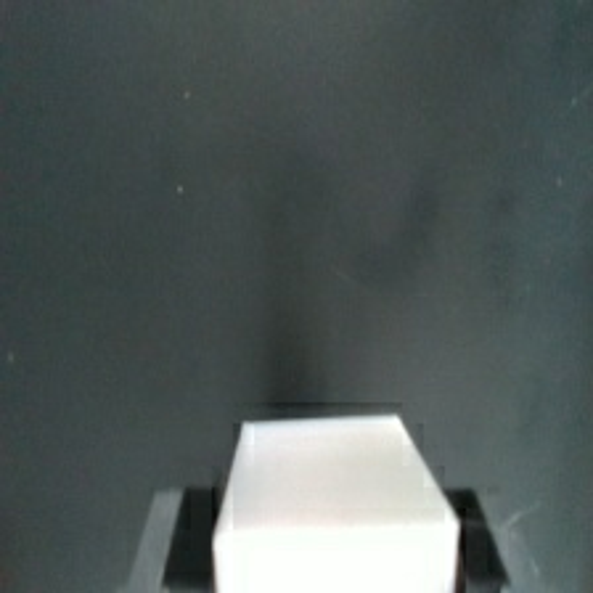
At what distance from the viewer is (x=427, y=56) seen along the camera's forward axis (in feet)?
0.354

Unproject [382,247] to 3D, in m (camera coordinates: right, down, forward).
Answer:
(0.023, -0.007, 0.116)

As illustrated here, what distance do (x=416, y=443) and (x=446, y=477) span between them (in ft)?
0.041

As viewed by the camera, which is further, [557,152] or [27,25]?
[557,152]

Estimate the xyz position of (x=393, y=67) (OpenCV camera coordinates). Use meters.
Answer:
(0.024, -0.032, 0.107)

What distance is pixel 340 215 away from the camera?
11.2cm

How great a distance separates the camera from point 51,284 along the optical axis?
10.6 centimetres

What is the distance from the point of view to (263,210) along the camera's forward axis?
0.109 m

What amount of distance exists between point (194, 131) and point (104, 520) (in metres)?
0.067

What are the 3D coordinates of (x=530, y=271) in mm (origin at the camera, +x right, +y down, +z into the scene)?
(67, -3, 123)

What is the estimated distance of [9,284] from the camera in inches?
4.12

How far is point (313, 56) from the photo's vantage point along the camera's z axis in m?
0.104

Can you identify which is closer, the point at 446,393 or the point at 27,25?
the point at 27,25

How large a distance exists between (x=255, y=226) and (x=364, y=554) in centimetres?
5.9

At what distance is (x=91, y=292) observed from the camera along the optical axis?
107 millimetres

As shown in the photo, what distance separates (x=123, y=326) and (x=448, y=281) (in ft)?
0.295

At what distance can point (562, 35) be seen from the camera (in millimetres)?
111

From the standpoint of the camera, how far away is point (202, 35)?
0.329 feet

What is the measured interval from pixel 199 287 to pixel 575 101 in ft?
0.350

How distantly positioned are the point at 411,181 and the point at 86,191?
83mm
